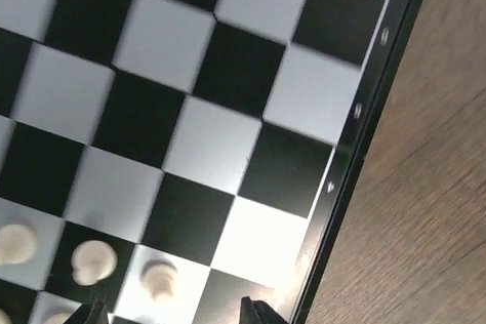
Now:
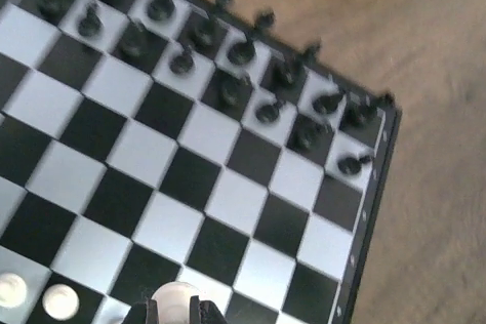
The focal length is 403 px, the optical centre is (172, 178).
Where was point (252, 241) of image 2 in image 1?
[191, 99]
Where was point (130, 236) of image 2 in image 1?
[11, 113]
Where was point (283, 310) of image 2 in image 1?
[240, 193]
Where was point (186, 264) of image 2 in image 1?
[93, 142]
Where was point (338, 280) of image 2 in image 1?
[332, 142]
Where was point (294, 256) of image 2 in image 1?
[260, 116]
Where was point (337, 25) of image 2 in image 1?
out of view
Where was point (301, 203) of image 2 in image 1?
[273, 30]
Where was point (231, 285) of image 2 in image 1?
[161, 165]
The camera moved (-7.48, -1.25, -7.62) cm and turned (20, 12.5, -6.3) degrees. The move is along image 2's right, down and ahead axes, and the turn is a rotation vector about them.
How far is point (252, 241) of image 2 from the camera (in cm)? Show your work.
Match in image 1: (191, 99)
Lens distortion: small
Corrected for the turn = (191, 99) rotated by (-20, -12.5, 6.3) degrees = (103, 239)
Shift in x = 103 - 252 = -149 px
Pixels from centre = 103 - 172 = -69 px
Depth = (focal length * move right - pixels from centre * move ahead) / shift = (403 * (-7.48) - (-69) * (-7.62)) / (-149) = (-3014.44 - 525.78) / (-149) = -3540.22 / (-149) = 23.8 cm
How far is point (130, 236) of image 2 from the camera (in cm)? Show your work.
Match in image 1: (11, 113)
Lens distortion: small
Corrected for the turn = (11, 113) rotated by (-20, -12.5, 6.3) degrees = (-101, 231)
Shift in x = -101 - 130 = -231 px
Pixels from centre = -101 - 172 = -273 px
Depth = (focal length * move right - pixels from centre * move ahead) / shift = (403 * (-7.48) - (-273) * (-7.62)) / (-231) = (-3014.44 - 2080.26) / (-231) = -5094.7 / (-231) = 22.1 cm
